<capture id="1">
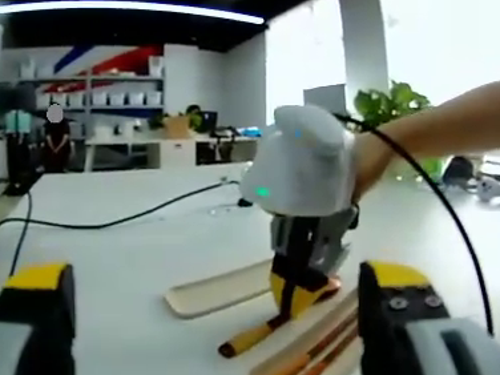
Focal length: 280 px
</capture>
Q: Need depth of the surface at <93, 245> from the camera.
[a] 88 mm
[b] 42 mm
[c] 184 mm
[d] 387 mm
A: d
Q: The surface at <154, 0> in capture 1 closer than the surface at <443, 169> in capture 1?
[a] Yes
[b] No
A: b
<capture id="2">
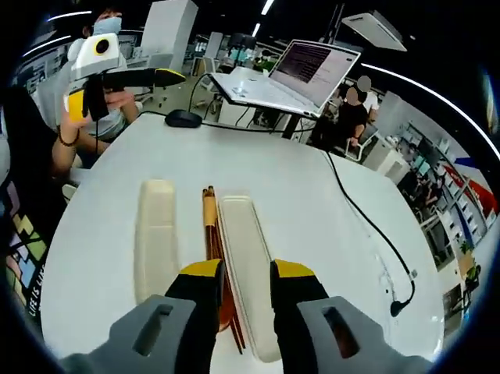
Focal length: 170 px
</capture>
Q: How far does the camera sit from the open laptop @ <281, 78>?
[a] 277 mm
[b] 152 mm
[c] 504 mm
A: c
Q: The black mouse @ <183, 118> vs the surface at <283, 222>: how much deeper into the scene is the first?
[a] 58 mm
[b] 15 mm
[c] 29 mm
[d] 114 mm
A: d
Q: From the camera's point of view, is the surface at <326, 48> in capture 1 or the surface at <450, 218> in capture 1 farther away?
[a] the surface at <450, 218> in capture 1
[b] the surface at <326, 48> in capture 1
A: b
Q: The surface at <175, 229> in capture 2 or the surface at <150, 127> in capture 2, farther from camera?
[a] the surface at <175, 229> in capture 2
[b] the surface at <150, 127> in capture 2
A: b
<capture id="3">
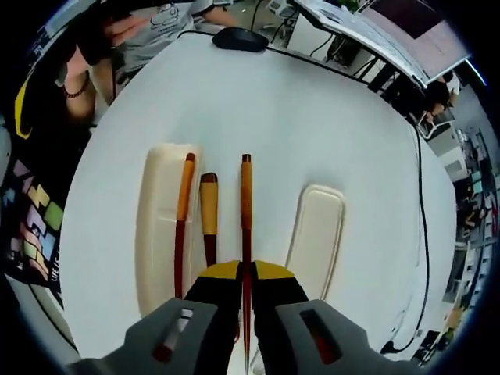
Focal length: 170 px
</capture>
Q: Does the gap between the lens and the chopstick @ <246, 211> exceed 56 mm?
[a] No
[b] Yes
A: b
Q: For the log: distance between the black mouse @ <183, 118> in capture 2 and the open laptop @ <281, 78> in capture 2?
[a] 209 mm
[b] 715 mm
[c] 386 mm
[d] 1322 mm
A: c
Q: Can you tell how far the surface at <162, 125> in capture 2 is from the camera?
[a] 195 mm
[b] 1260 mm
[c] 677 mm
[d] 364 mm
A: d
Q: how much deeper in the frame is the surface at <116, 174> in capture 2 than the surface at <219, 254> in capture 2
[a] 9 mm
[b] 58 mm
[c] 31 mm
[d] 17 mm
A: c
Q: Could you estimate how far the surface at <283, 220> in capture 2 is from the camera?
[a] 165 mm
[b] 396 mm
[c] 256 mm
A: c
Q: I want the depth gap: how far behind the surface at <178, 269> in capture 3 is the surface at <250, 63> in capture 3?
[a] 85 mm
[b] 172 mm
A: a
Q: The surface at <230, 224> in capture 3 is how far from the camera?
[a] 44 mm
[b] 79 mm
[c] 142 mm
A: c
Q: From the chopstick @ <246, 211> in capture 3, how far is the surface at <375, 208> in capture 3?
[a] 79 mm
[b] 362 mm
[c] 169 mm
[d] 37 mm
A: c
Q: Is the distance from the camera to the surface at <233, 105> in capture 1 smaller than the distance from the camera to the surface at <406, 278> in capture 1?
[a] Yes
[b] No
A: b
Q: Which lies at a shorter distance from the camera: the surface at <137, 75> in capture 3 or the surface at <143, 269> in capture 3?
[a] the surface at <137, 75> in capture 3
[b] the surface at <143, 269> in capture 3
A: b
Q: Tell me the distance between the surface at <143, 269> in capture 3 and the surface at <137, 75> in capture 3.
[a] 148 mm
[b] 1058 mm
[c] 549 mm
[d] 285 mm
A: d
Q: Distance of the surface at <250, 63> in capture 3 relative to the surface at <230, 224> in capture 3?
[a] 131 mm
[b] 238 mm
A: b
